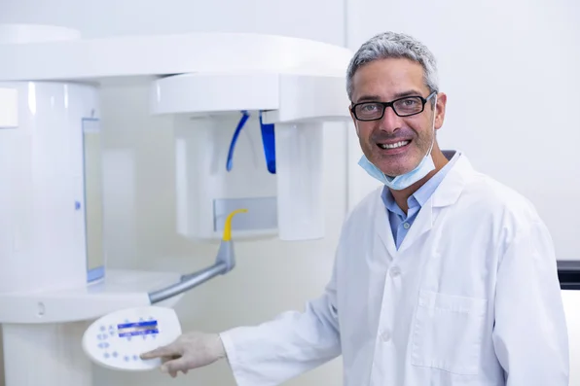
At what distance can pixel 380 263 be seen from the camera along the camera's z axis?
1.22 m

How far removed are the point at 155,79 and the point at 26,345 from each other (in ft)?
1.97

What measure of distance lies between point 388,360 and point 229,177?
508mm

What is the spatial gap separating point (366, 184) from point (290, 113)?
0.66 m

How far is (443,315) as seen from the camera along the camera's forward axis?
1.10 m

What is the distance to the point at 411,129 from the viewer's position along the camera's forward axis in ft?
3.71

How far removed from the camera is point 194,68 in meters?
1.29

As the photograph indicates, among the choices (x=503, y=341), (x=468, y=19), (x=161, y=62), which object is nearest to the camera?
(x=503, y=341)

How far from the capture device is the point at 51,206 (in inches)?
53.5

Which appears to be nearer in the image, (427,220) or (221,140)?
(427,220)

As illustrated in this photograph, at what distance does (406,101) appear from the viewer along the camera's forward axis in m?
1.13

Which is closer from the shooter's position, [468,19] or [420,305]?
[420,305]

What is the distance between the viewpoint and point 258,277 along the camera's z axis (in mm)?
1919

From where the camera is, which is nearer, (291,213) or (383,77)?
(383,77)

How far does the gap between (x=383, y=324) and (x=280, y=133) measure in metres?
0.41

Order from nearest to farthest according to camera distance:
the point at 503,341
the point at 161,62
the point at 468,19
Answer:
the point at 503,341 < the point at 161,62 < the point at 468,19

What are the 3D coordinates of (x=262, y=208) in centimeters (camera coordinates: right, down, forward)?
(-6, 3, 146)

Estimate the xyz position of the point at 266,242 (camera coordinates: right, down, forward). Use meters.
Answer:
(-0.07, 0.14, 1.91)

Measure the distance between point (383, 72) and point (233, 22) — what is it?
0.84m

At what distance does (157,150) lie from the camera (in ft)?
6.26

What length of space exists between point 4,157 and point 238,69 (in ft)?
1.59

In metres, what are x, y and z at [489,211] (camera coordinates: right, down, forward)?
(0.32, 0.03, 1.11)

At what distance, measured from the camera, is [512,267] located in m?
1.06
